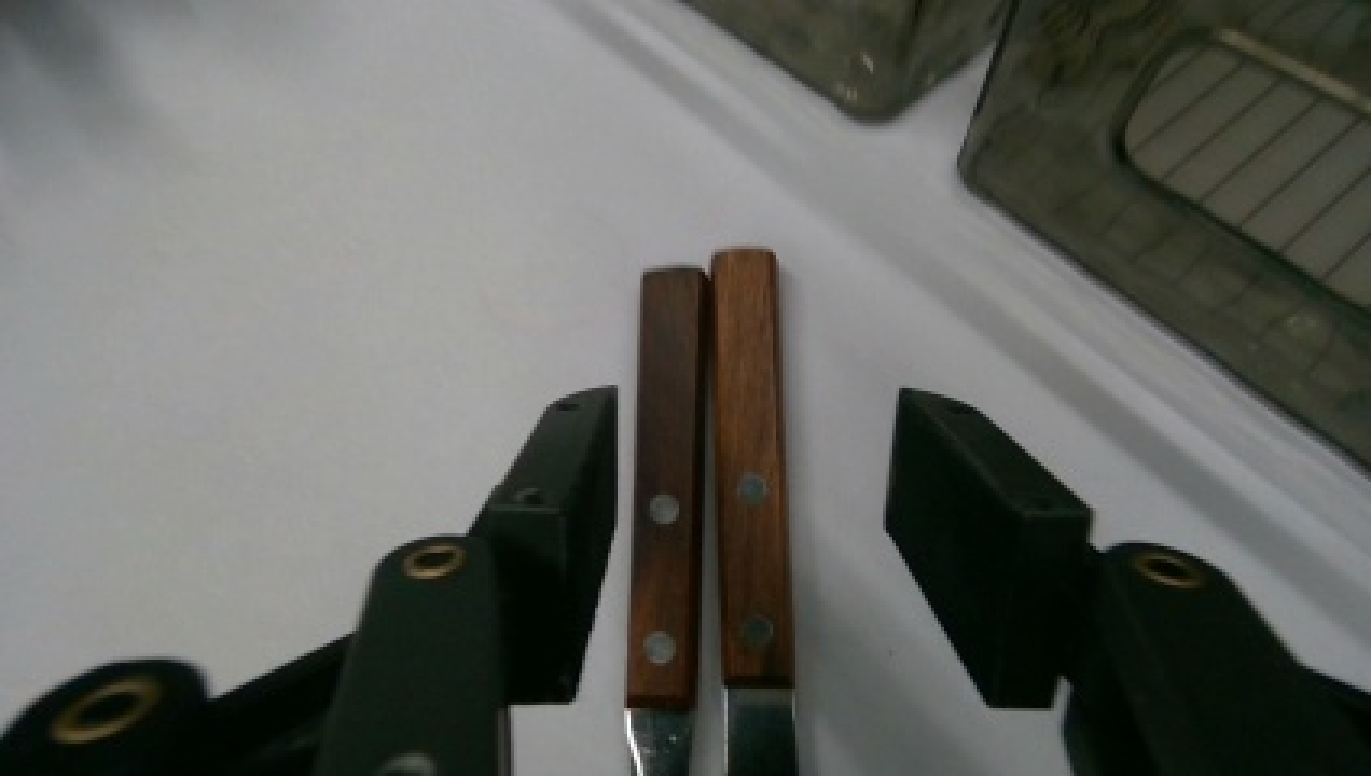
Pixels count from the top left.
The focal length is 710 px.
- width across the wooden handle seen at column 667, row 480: 13 millimeters
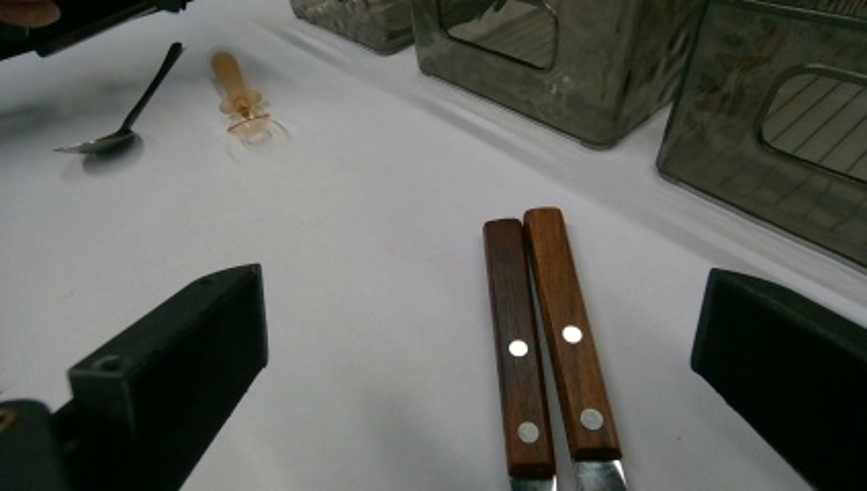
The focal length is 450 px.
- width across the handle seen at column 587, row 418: 13 millimeters
